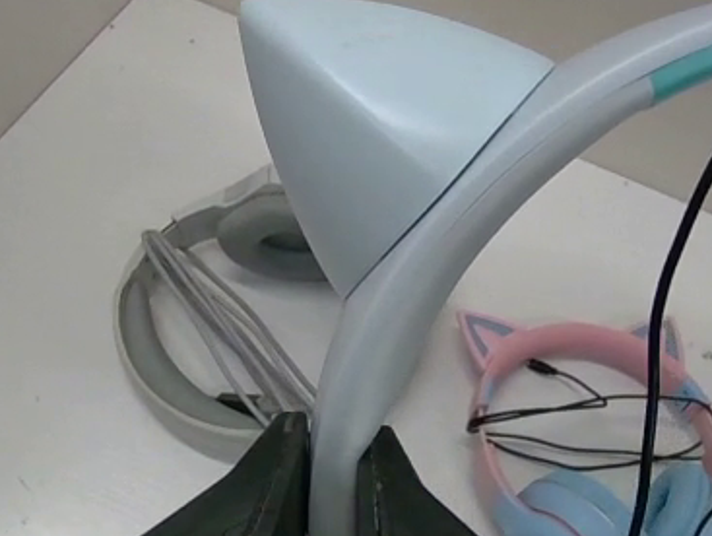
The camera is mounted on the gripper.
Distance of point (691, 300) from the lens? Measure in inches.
About 23.9 in.
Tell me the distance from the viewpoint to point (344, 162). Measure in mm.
About 123 mm.
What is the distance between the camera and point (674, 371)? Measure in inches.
About 20.9 in.
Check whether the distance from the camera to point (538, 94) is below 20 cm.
Yes.
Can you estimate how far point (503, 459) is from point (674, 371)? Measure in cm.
About 14.0 cm.
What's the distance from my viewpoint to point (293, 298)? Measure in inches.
About 22.0 in.
